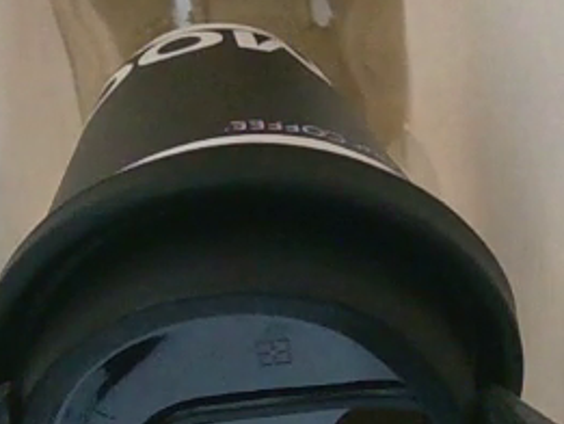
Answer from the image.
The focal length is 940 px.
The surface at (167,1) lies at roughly 24.7 centimeters from the camera.
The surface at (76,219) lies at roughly 12.6 centimeters from the camera.
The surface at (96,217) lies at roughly 12.6 centimeters from the camera.
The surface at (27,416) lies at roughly 12.4 centimeters from the camera.
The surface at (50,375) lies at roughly 12.0 centimeters from the camera.
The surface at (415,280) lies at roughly 13.0 centimeters from the camera.
